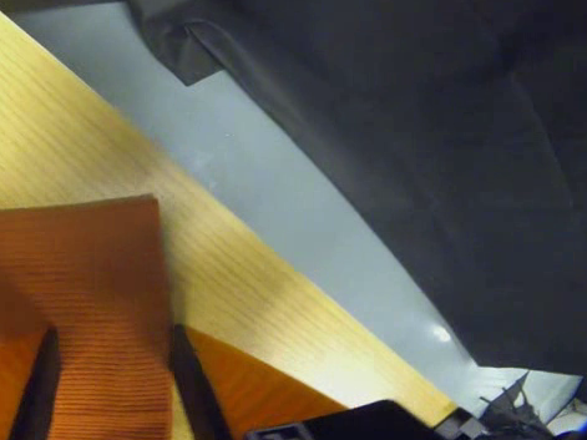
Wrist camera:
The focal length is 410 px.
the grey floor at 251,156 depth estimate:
86.9 centimetres
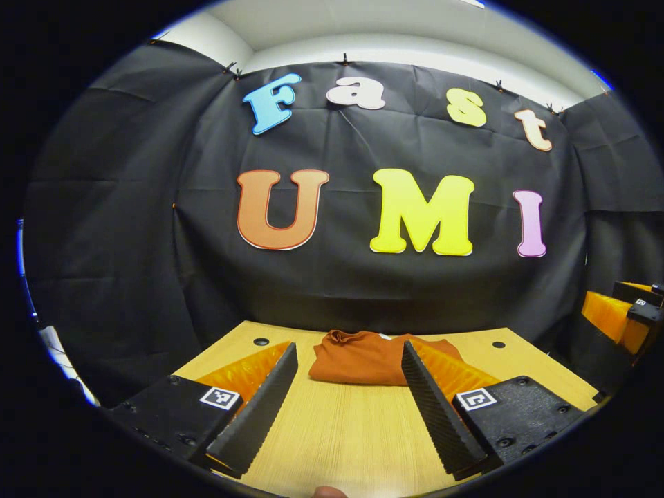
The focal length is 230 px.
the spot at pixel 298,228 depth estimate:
66.2 centimetres
